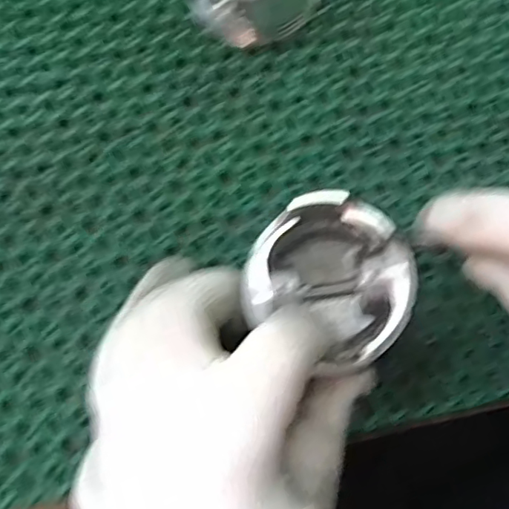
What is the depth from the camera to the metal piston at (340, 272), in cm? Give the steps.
Opposite edges: (262, 231), (404, 330)
Real size across the line of sight: about 7.0 cm
Size in the image = sqrt((404 - 262)^2 + (330 - 231)^2) = 173 px
Focal length: about 540 px
Distance from the camera = focal length * real size / size in the image = 540 * 7.0 / 173 = 21.8 cm
